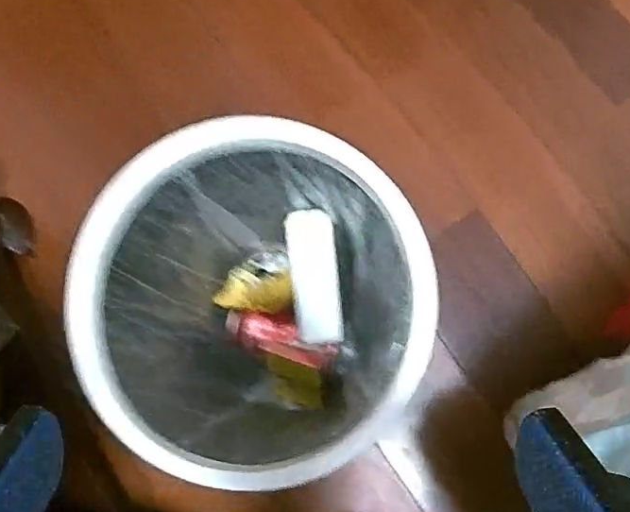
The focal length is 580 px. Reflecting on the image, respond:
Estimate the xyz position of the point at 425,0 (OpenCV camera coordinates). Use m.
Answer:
(0.152, -0.345, 0.725)

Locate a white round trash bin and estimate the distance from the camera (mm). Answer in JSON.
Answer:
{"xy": [104, 366], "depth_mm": 381}

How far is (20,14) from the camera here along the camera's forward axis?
813 millimetres

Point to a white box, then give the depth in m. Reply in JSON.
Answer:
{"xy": [316, 285], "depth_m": 0.500}

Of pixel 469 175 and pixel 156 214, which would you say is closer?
pixel 156 214

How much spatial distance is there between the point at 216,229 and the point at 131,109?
0.335m

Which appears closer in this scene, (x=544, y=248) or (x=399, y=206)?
(x=399, y=206)

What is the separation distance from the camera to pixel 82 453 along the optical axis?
634 millimetres

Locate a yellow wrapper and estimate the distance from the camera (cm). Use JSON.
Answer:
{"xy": [255, 285], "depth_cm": 55.7}

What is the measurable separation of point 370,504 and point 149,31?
0.684 meters

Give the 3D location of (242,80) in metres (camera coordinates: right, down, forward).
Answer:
(-0.093, -0.227, 0.727)

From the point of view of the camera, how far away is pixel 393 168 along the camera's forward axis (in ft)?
2.213

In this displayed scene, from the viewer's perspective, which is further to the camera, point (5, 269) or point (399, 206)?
point (5, 269)

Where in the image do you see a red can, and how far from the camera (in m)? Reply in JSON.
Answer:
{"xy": [269, 332], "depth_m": 0.554}

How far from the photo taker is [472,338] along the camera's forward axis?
618mm

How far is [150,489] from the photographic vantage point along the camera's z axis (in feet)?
2.020

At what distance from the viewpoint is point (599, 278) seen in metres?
0.615

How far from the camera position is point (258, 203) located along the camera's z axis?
48.5 centimetres

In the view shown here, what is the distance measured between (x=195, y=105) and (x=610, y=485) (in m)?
0.717

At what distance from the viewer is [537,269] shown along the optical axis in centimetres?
62.6

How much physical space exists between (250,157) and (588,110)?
1.559ft
